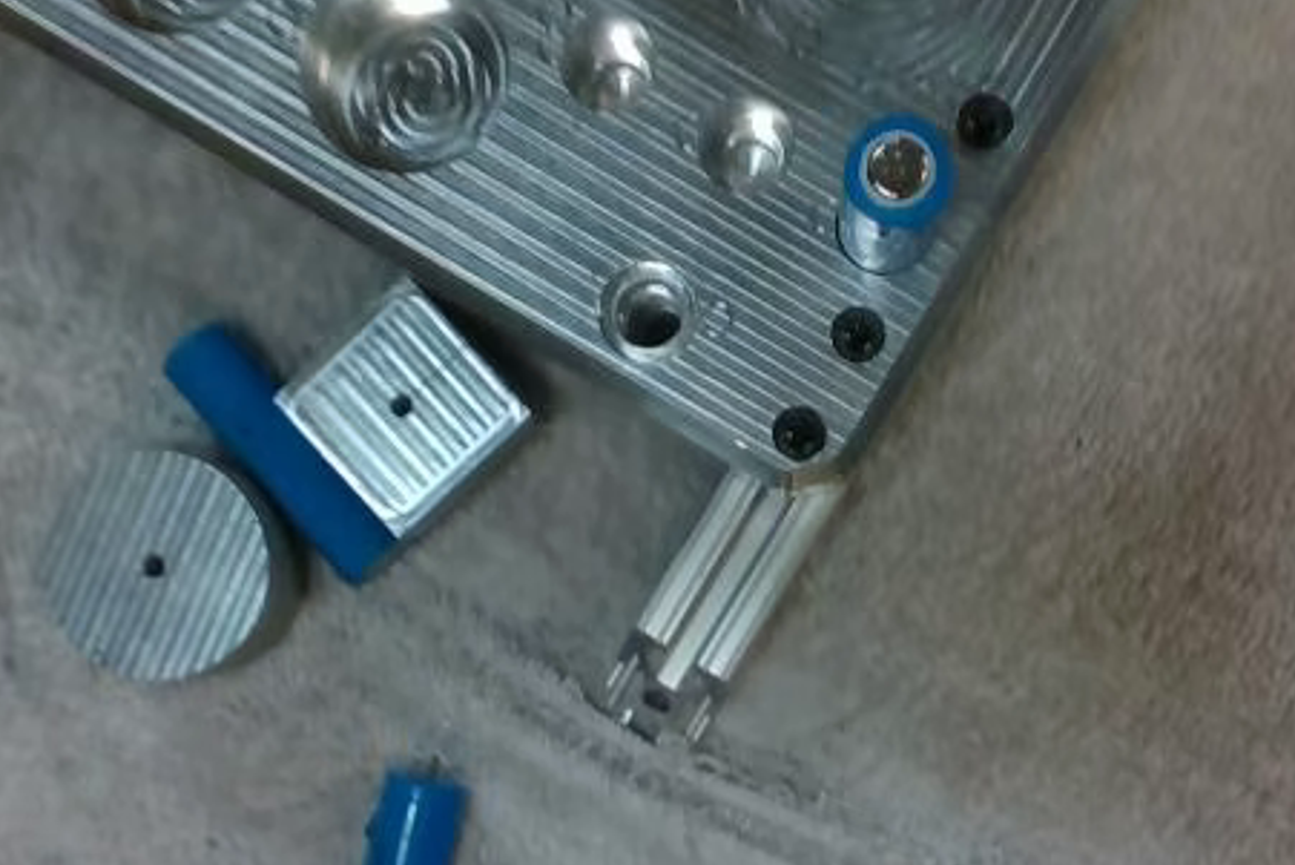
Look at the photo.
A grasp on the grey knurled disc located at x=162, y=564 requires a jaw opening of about 51 millimetres.
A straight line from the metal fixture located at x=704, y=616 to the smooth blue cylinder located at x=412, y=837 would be 82 millimetres long.
